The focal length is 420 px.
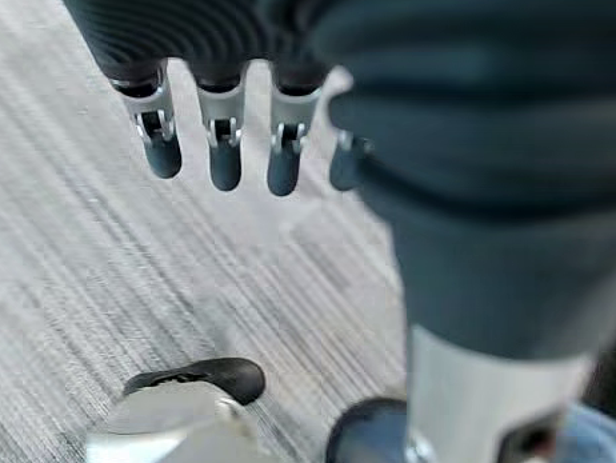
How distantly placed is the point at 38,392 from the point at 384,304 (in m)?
0.450

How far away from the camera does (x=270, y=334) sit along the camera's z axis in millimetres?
543

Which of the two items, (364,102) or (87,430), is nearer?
(364,102)

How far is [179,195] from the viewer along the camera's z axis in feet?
1.812

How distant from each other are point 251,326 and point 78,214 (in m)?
0.263

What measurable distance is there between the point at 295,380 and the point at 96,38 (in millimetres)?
513

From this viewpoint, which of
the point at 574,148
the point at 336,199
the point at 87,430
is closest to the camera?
the point at 574,148

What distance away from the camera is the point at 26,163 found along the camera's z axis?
0.513 meters

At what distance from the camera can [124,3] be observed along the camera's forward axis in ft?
0.214

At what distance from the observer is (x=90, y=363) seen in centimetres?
48.4

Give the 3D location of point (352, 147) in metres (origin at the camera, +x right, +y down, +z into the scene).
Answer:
(0.008, -0.015, 0.074)

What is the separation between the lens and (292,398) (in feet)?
1.749

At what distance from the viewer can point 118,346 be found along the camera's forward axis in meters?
0.495

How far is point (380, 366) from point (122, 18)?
0.564m

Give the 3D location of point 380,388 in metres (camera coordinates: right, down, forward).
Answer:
(0.098, 0.215, 0.566)

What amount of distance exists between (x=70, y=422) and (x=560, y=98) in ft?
1.881

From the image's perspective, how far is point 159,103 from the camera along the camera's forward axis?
0.147 m

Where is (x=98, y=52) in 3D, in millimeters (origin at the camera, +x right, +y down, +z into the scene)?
(-48, -41, 95)

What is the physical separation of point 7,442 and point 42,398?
0.057 m

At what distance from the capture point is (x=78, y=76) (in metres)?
0.552

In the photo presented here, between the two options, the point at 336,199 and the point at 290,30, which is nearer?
the point at 290,30

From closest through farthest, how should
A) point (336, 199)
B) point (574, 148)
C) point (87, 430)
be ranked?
point (574, 148)
point (87, 430)
point (336, 199)

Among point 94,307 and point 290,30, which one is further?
point 94,307
